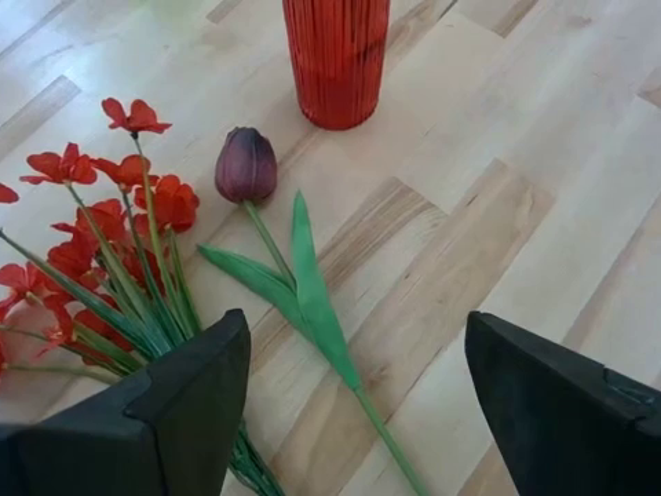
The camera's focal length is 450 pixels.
How much distance separates the camera from pixel column 606, row 225? Tell me briefly.
Answer: 25.7 cm, roughly.
Judging from the image, how far is pixel column 519, row 380 from pixel column 606, row 225? Tell me briefly.
Answer: Close to 21.6 cm.
How far away from the viewer does pixel column 300, row 412 sit? Answer in a sentence.
Answer: It's roughly 22.8 cm from the lens.
camera to pixel column 355, row 434 distance pls
Tell me briefly.
Answer: 22.4 cm.
